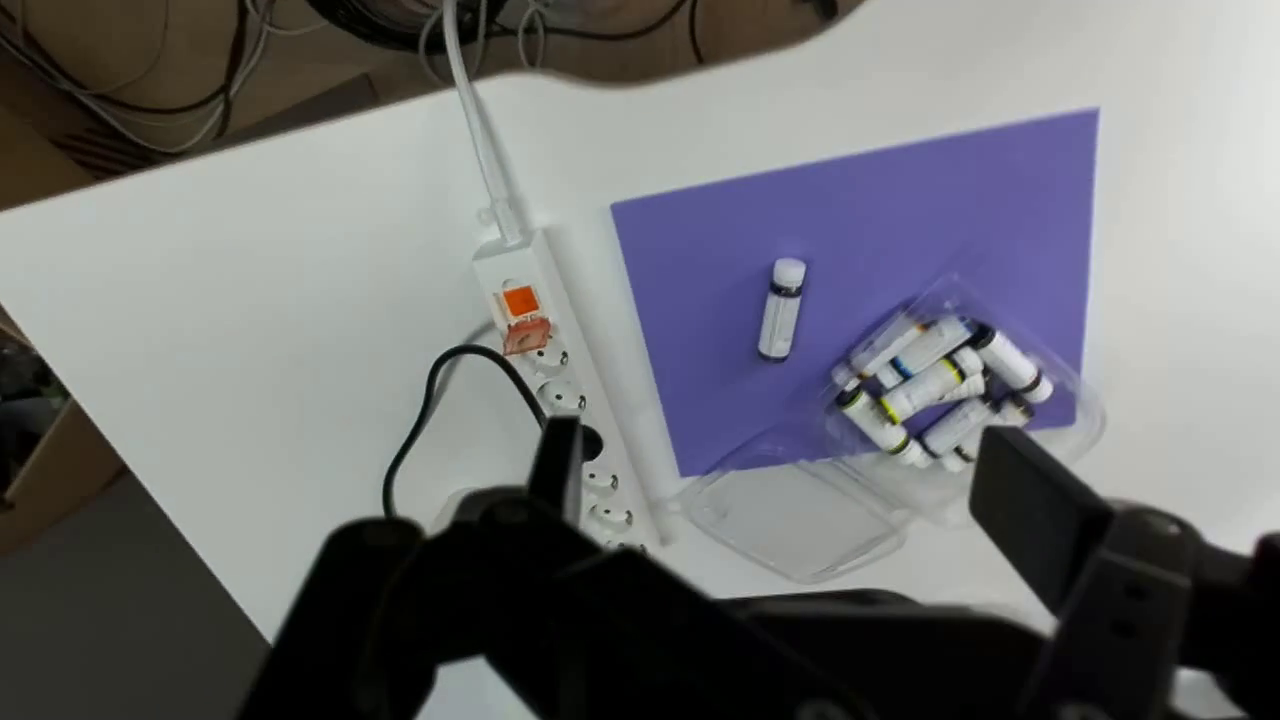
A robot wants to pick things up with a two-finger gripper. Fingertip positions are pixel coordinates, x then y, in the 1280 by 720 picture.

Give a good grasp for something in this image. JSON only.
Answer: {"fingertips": [[427, 341], [458, 374]]}

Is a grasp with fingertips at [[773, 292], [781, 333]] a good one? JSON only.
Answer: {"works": false, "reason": "too_narrow"}

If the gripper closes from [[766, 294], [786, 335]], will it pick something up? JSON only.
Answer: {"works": false, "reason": "too_narrow"}

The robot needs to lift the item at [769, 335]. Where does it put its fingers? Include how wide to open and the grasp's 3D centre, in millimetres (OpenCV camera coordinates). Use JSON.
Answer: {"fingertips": [[750, 299], [808, 305]], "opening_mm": 43, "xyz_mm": [102, -46, 550]}

